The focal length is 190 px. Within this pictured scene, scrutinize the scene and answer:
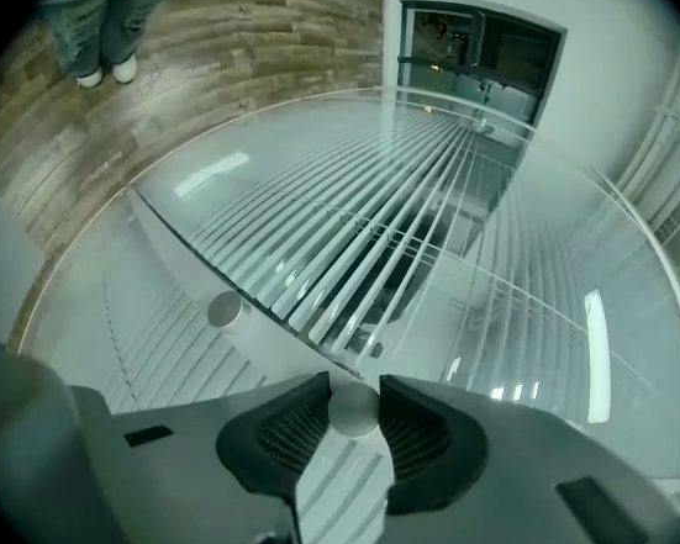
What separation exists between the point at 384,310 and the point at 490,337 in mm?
109

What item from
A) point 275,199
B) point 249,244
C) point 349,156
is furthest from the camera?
point 349,156

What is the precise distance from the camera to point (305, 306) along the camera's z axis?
182 mm

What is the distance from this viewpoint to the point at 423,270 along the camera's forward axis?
193 millimetres

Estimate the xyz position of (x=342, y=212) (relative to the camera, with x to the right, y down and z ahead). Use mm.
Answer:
(3, -85, 261)

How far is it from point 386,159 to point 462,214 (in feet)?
0.668

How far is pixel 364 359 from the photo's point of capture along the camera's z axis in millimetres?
148

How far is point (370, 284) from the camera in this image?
19.4cm

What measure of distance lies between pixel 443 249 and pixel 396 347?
0.132 meters

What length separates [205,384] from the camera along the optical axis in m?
0.121

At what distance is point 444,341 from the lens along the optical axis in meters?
0.147

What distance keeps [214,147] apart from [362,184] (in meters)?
0.647

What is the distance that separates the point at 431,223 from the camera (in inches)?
9.19

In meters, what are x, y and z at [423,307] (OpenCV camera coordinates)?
(0.082, 0.035, 0.169)

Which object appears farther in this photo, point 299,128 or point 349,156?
point 299,128

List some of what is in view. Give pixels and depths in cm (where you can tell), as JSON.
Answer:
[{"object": "small round white knob", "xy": [353, 408], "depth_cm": 9.3}, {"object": "doorway", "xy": [479, 51]}]

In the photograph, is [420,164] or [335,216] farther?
[420,164]

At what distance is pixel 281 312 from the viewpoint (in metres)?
0.182
